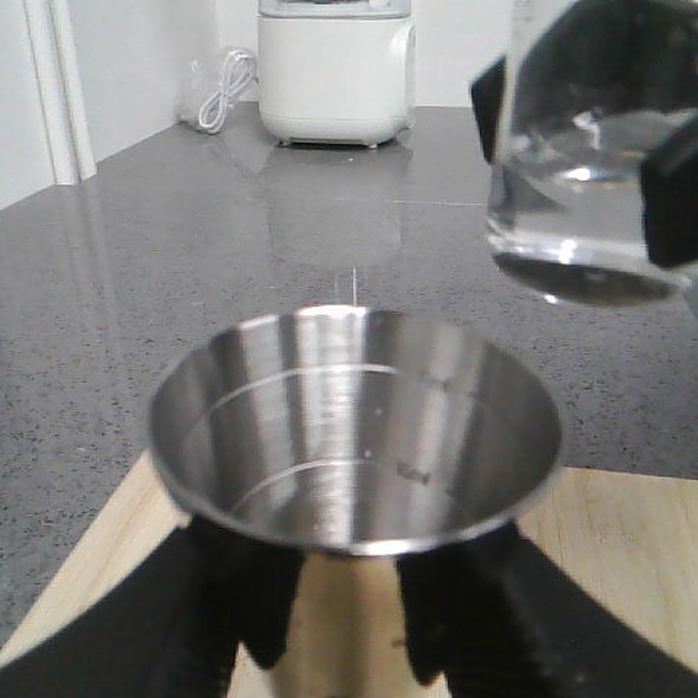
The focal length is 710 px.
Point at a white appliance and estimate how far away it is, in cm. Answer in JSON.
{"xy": [335, 57], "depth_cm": 90.7}
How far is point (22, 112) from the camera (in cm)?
75.3
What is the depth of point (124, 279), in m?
0.568
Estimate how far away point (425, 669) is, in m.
0.087
